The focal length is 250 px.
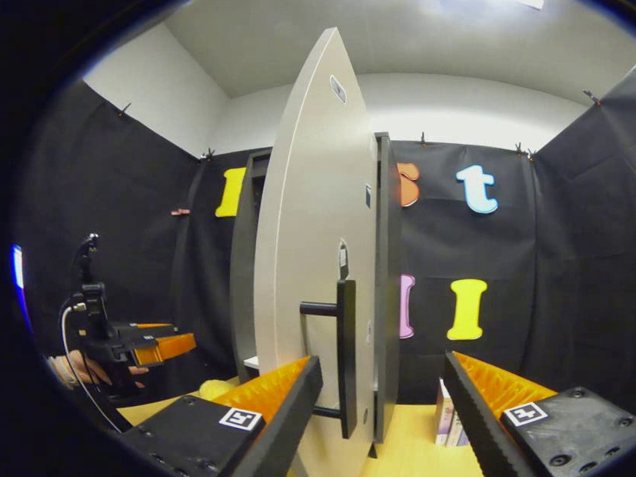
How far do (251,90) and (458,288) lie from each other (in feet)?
7.331

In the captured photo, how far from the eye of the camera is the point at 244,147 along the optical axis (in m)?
1.526

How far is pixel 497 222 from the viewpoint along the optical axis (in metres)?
0.791

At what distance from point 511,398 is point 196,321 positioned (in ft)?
4.268

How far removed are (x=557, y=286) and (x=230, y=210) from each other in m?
1.456

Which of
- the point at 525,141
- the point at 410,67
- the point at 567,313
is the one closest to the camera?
the point at 567,313

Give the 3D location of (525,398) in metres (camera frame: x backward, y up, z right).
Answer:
(-0.053, -0.078, 0.080)

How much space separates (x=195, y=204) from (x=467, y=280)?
1.385 metres

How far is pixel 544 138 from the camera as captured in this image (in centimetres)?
91.8

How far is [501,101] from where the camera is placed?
1.089 meters

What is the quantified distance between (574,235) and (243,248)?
1051 mm

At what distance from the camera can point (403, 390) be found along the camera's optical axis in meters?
0.744

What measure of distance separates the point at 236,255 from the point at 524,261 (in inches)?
39.75

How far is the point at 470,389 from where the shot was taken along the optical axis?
76mm

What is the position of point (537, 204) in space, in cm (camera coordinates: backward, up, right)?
(-72.7, 18.2, 90.7)

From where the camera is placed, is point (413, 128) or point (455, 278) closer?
point (455, 278)

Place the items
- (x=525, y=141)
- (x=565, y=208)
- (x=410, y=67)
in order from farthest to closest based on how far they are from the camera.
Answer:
(x=410, y=67), (x=525, y=141), (x=565, y=208)

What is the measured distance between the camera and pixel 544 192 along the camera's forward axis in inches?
27.04

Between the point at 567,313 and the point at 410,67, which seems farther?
the point at 410,67

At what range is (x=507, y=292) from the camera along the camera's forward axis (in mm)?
706

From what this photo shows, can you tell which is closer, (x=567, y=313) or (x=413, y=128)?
(x=567, y=313)

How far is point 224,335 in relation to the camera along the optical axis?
3.374ft

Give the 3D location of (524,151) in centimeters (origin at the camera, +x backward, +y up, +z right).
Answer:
(-81.1, 50.8, 96.1)
